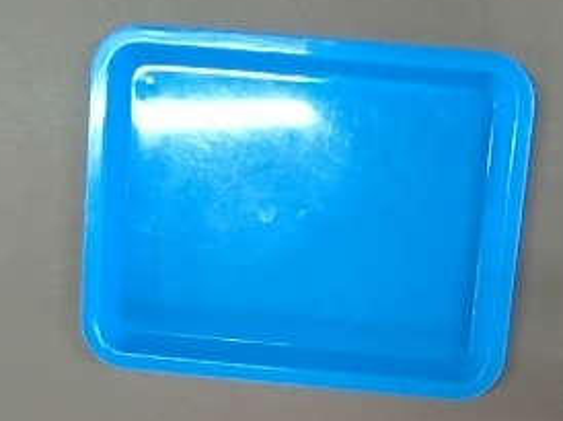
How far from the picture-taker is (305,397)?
64.2 cm

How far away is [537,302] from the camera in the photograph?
0.618 meters

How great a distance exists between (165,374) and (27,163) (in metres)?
0.203

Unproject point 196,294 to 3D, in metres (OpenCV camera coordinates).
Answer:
(-0.068, 0.069, 0.647)

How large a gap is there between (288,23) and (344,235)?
0.553 ft

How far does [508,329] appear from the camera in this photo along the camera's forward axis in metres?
0.620

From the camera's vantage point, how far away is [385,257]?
629 mm

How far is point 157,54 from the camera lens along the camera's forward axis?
63.1cm

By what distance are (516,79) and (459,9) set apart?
0.241ft

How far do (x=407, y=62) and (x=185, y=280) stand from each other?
0.796 ft

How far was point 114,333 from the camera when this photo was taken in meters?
0.639

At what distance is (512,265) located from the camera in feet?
1.975

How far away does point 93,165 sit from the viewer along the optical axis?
2.060 ft

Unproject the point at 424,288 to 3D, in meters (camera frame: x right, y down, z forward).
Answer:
(0.114, 0.063, 0.627)

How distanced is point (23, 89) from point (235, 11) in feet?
0.588

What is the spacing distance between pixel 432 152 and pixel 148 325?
266 millimetres

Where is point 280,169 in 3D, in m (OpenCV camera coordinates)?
(0.000, -0.031, 0.635)

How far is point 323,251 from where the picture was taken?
2.081 ft
